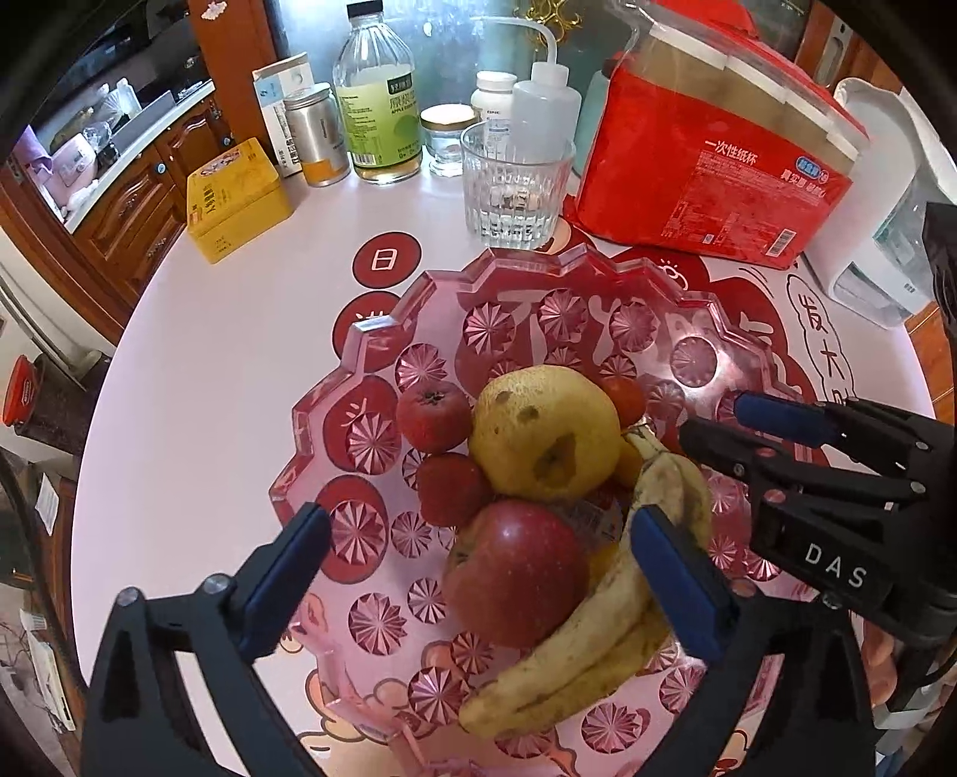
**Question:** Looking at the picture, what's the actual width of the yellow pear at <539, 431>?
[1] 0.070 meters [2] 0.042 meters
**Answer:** 1

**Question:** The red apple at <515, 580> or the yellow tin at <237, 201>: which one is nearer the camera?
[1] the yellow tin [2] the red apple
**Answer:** 2

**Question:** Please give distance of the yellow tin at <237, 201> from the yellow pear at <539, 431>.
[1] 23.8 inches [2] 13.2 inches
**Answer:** 2

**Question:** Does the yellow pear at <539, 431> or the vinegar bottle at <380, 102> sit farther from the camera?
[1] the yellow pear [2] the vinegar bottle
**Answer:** 2

